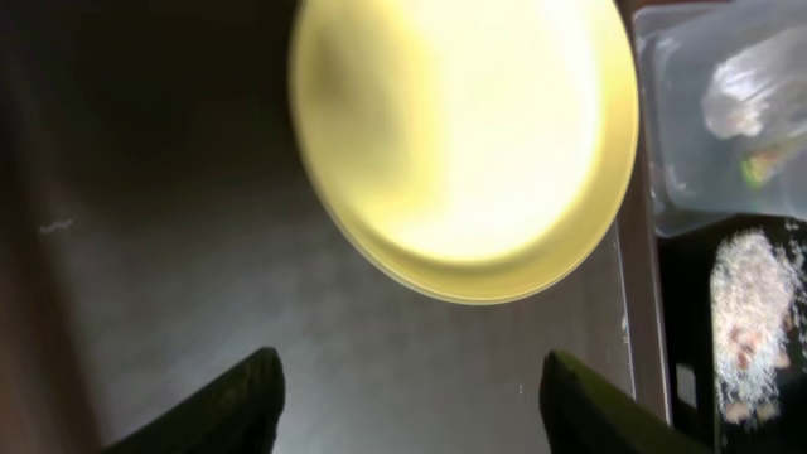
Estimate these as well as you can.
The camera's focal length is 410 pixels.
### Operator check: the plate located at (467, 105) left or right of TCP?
right

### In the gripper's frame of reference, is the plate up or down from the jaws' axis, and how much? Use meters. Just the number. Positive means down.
-0.036

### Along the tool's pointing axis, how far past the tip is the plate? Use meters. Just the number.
0.147

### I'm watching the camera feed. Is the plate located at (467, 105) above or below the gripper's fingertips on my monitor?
above

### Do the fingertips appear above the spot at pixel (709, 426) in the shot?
yes

